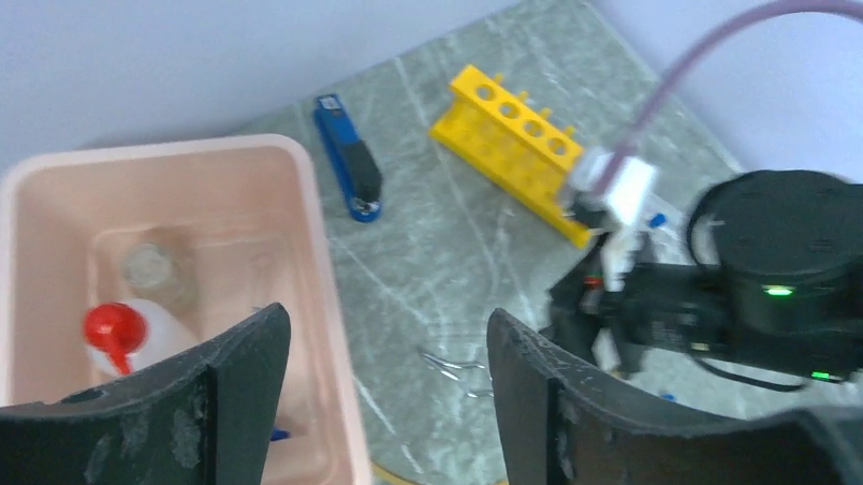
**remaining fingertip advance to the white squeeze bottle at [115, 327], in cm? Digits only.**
7.1

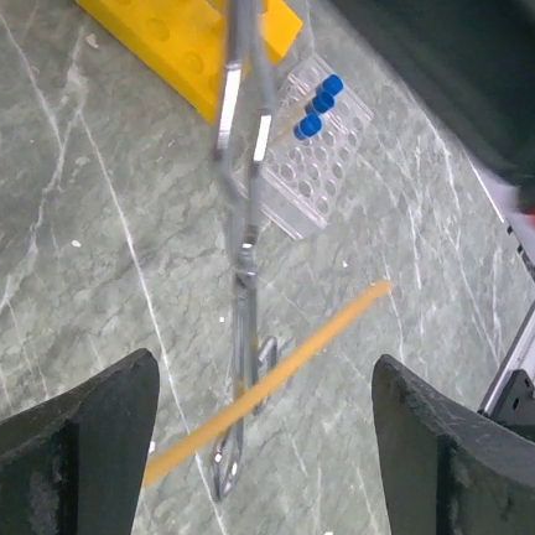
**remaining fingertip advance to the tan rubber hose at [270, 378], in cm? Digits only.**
12.2

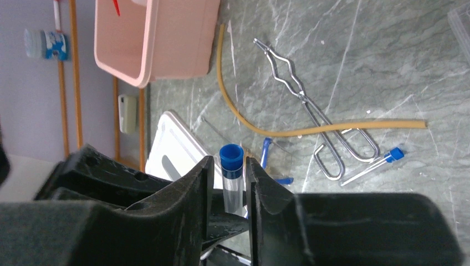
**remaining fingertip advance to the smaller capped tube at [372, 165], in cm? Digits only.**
7.4

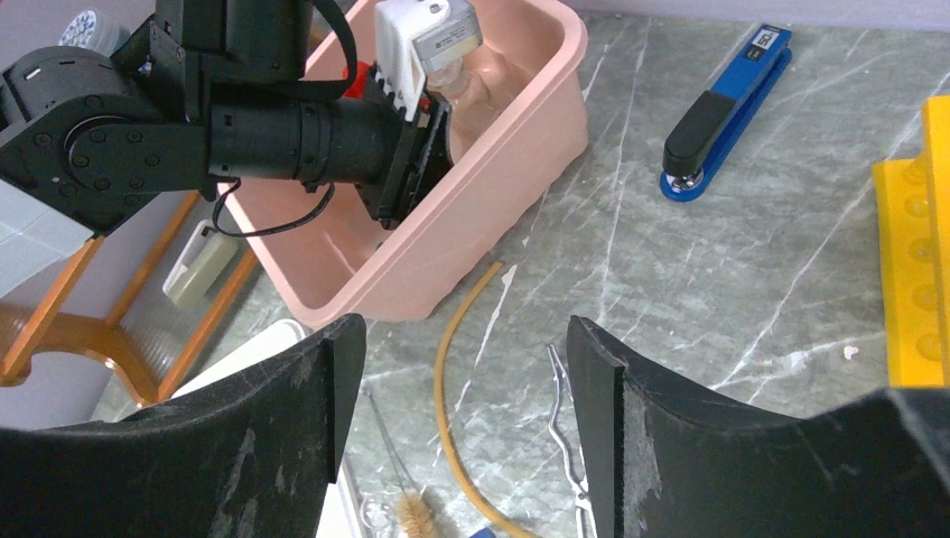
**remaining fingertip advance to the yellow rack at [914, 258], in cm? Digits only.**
12.8

